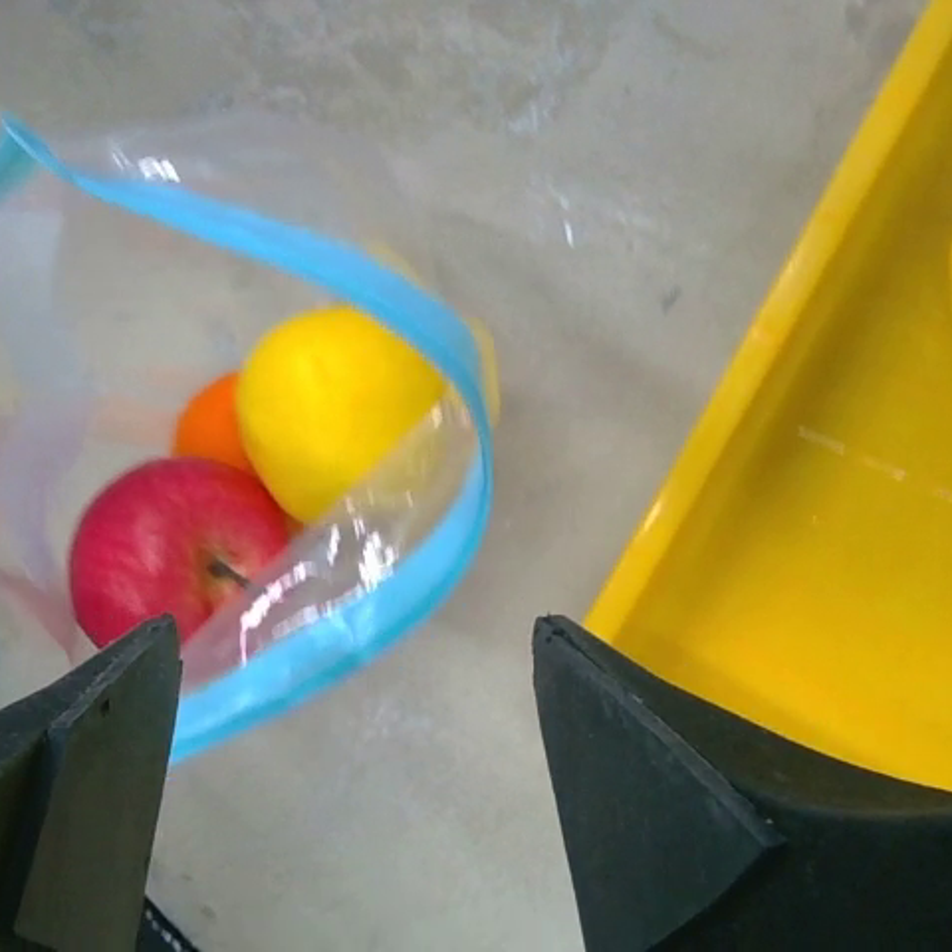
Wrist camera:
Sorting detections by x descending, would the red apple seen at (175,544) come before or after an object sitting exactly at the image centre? After
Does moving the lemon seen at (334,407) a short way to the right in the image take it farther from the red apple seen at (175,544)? Yes
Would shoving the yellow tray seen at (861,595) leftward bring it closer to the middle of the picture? Yes
